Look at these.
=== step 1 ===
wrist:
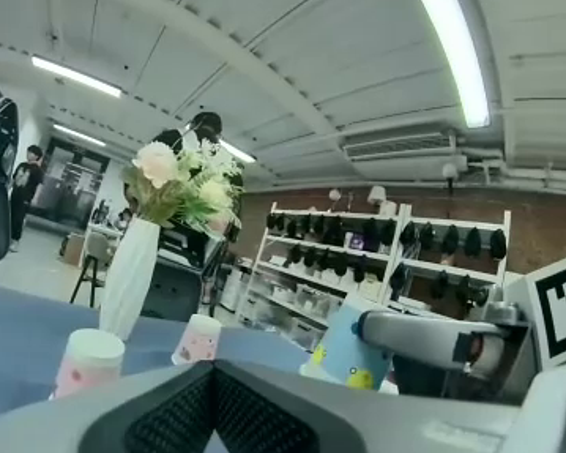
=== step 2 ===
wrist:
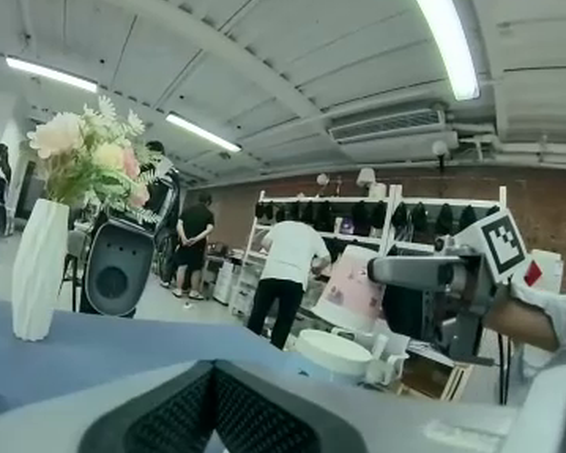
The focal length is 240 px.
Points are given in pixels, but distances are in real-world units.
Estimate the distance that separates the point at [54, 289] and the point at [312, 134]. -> 373 centimetres
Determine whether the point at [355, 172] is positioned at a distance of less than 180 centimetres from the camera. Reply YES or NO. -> NO
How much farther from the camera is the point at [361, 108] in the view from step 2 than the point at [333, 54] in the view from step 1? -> 66 centimetres
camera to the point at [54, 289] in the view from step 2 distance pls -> 22 centimetres
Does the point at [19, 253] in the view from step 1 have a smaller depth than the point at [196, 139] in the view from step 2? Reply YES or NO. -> YES
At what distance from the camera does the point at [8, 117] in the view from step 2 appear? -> 221 centimetres
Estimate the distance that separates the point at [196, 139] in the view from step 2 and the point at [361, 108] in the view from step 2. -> 303 centimetres
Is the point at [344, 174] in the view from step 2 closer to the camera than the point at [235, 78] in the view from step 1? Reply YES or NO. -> NO
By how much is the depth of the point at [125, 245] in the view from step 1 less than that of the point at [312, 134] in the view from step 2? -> 326 centimetres
